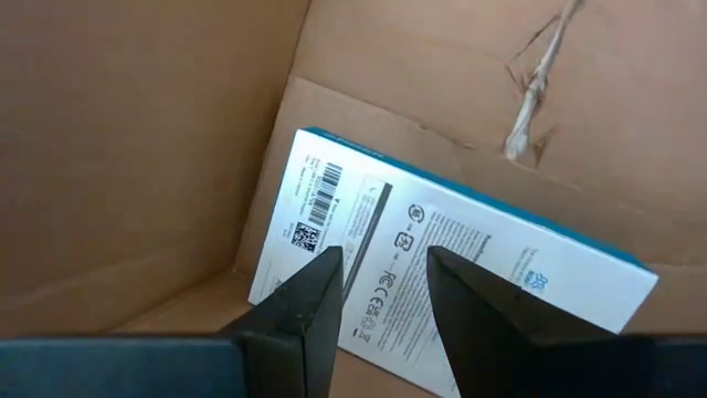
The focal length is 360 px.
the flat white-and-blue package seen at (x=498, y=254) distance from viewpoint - 0.127 meters
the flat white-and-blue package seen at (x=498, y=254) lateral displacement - right 0.041 meters
